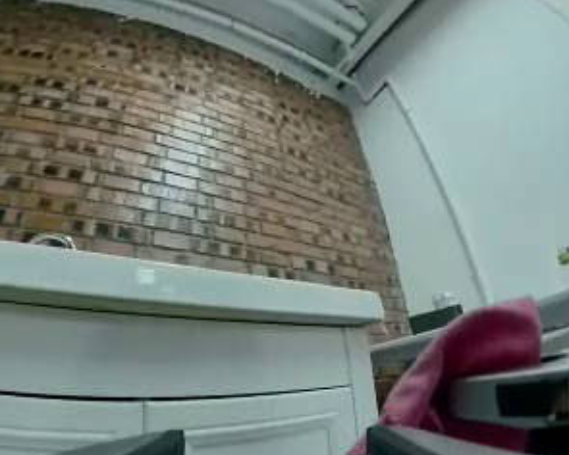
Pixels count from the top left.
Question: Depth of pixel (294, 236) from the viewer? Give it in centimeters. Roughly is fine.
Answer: 118 cm

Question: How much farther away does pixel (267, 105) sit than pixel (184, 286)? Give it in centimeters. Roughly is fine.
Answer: 123 cm

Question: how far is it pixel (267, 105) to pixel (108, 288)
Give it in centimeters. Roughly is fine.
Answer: 147 cm

